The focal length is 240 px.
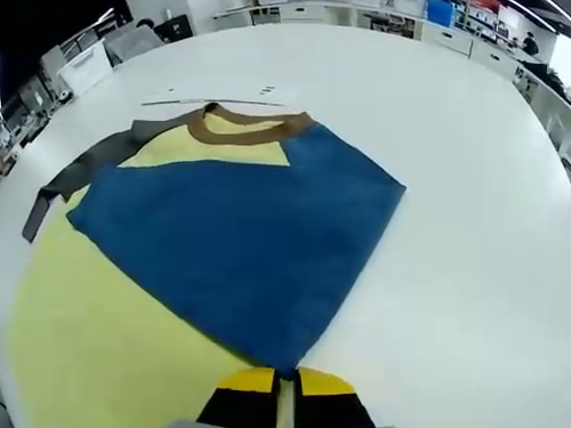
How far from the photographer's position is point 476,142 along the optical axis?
0.207m

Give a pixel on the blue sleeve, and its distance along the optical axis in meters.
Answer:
(240,235), 0.152 meters

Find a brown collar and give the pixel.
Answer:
(246, 128)

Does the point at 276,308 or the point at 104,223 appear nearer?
the point at 276,308

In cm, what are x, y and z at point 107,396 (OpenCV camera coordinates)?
(-12.8, 12.1, 9.7)

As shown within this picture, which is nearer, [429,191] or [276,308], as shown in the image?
[276,308]

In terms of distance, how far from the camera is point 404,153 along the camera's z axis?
0.196m

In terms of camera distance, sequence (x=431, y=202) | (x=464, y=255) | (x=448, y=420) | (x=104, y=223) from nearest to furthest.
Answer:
(x=448, y=420) → (x=464, y=255) → (x=431, y=202) → (x=104, y=223)

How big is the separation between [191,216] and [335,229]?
0.336 feet

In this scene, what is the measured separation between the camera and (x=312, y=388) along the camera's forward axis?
76 mm

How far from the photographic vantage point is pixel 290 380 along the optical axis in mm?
100

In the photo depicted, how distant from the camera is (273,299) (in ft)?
0.413

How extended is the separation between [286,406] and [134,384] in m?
0.102

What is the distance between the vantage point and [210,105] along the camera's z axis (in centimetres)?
25.9

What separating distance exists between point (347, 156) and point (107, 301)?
221 millimetres

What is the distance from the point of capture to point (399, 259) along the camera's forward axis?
0.139 metres

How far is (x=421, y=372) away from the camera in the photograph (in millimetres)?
97

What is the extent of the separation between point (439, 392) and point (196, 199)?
21.1 cm

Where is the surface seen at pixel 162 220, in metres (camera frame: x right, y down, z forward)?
(-0.095, 0.002, 0.171)
